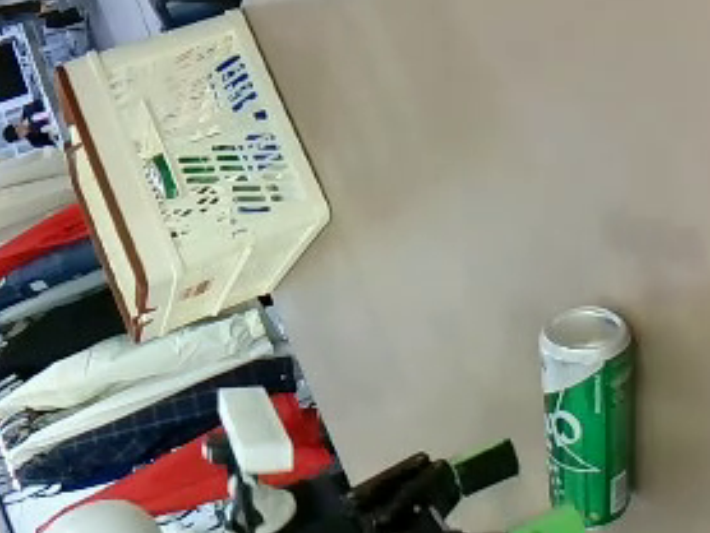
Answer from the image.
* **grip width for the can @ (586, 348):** 5.1 cm
